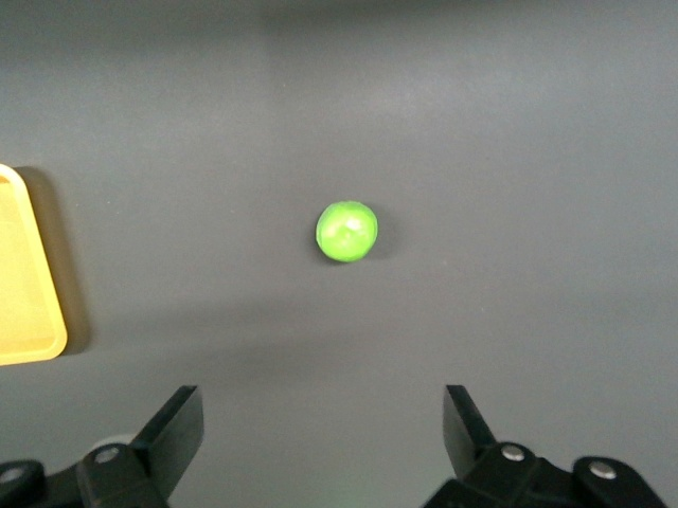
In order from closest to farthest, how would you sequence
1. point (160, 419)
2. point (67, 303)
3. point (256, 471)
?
1. point (160, 419)
2. point (67, 303)
3. point (256, 471)

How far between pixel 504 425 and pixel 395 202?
36.7cm

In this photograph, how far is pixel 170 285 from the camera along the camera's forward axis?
0.56 m

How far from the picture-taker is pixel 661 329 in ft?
1.86

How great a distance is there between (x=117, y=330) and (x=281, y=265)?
25.3 cm

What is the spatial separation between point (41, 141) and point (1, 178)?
67mm

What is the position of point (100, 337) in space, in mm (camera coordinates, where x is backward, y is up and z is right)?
(-573, -115, -340)

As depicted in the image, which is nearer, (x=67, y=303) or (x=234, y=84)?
(x=234, y=84)

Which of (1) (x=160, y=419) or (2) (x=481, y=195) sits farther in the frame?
(2) (x=481, y=195)

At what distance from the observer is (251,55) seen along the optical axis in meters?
0.50

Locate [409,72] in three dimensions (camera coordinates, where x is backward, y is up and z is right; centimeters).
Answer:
(-50.3, 22.6, 8.3)

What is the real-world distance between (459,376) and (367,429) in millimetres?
155

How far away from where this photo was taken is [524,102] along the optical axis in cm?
50.9

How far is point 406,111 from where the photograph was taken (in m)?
0.51

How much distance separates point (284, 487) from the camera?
62.0 centimetres

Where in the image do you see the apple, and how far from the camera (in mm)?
(346, 232), 476 mm

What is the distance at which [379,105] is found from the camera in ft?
1.68

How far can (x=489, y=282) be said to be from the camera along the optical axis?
555 millimetres
